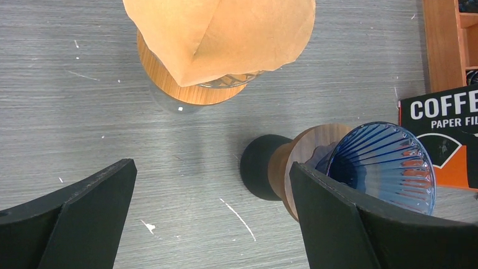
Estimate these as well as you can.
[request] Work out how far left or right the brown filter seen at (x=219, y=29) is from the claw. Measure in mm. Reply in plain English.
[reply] 6 mm to the right.
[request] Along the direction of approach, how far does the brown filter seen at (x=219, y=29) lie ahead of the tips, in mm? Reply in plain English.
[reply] Around 114 mm forward.
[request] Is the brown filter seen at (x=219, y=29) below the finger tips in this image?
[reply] No.
